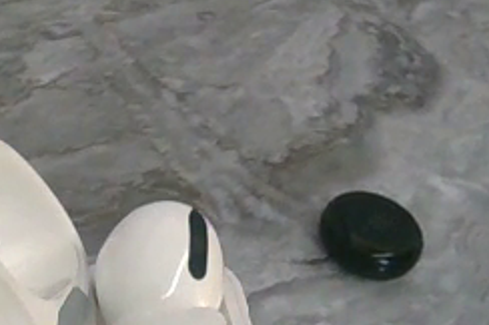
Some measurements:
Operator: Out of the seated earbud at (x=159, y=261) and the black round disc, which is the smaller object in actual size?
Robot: seated earbud
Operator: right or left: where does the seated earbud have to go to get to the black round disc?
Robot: right
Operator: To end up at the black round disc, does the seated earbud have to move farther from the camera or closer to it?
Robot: farther
